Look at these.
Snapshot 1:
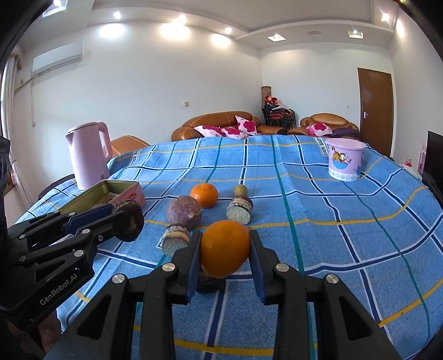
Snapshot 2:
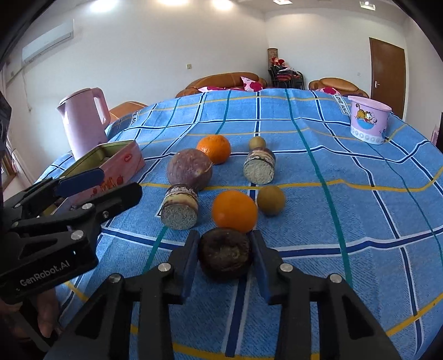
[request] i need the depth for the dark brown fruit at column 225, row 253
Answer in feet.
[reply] 0.3 ft.
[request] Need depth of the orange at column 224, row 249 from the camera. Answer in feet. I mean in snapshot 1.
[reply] 0.3 ft.
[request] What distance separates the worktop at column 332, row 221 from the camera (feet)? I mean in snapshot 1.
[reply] 0.7 ft.
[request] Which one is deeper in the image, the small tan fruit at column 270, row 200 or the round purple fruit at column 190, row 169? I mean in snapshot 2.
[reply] The round purple fruit.
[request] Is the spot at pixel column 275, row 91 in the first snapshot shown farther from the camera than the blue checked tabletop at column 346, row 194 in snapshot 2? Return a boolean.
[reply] True
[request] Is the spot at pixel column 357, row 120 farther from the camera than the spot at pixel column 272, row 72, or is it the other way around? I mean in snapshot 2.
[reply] The spot at pixel column 272, row 72.
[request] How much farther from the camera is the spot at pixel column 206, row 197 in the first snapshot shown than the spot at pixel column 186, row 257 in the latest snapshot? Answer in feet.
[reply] 0.6 ft.
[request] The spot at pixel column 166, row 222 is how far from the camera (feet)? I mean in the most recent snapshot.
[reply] 0.5 ft.
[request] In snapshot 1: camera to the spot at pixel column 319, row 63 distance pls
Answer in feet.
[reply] 8.7 ft.
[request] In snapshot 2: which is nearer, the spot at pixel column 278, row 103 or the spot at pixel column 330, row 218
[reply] The spot at pixel column 330, row 218.
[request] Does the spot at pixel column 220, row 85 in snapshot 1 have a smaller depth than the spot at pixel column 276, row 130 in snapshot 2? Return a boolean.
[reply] False
